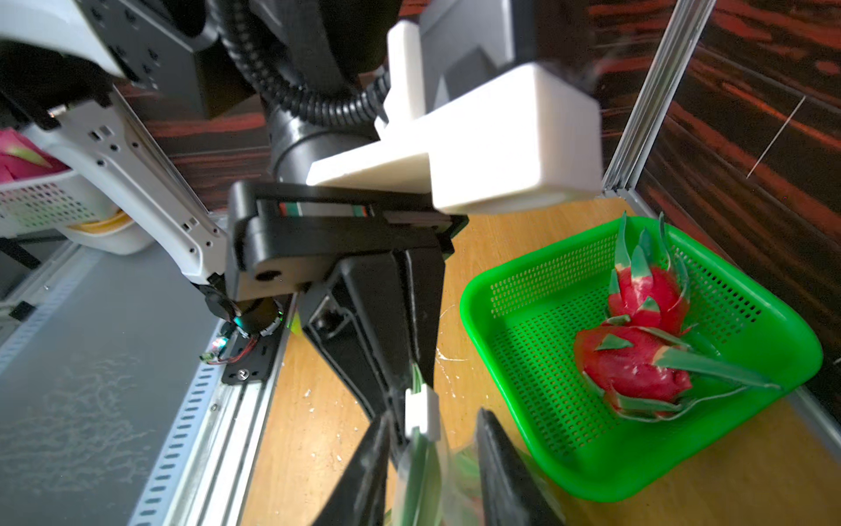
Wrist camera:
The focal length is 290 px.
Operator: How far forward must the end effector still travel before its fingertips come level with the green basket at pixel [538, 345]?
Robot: 29.0 centimetres
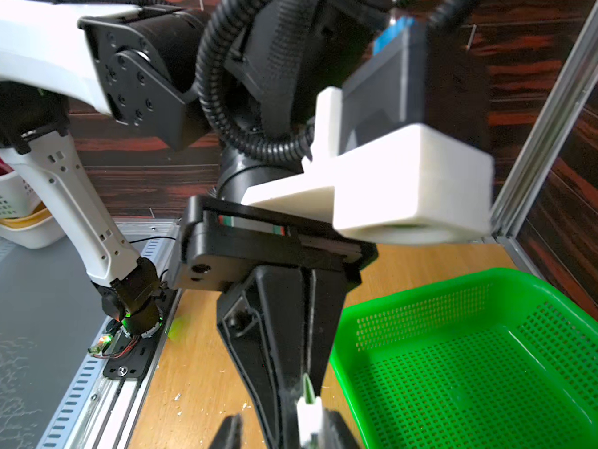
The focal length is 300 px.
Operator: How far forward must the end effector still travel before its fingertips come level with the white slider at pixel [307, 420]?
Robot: 1.5 centimetres
